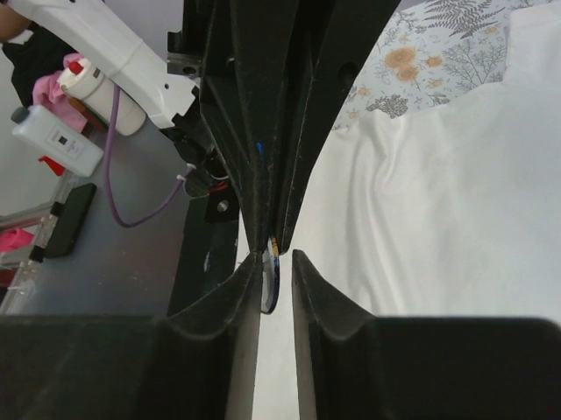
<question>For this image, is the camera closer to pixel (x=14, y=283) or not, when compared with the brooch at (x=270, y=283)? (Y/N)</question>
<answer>N.</answer>
